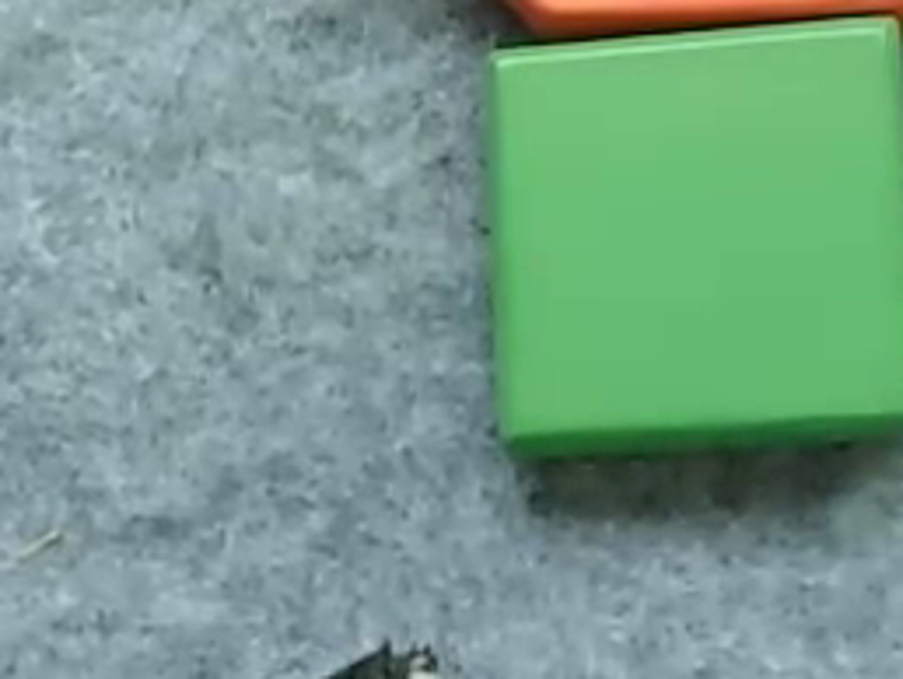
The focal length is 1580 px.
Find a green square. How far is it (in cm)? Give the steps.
Pixel: (705, 222)
Endpoints: (687, 36), (716, 441)
Size in the image = √((716 - 687)² + (441 - 36)²) = 406 px
True size ≈ 3.4 cm
Distance from the camera = focal length × true size / size in the image = 1580 × 3.4 / 406 = 13.2 cm
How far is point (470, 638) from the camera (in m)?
0.139
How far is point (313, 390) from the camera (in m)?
0.144
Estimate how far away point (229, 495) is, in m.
0.144
